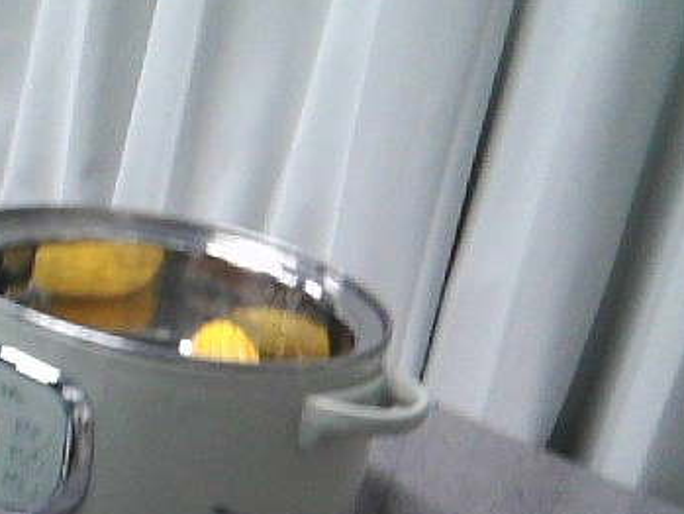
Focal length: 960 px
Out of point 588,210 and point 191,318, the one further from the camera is point 588,210.
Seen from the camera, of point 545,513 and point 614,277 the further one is point 614,277.
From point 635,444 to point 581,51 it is 0.298m.
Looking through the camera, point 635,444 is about 0.749m away.
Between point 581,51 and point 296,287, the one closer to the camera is point 296,287.
